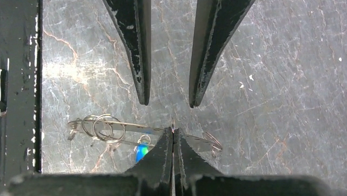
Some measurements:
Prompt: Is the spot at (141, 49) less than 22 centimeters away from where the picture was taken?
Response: Yes

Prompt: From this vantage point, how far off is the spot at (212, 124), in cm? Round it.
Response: 40 centimeters

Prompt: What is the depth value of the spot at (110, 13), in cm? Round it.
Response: 9 centimeters

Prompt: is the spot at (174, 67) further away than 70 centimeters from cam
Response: No

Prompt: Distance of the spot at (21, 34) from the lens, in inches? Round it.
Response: 14 inches

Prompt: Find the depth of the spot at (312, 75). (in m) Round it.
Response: 0.45 meters

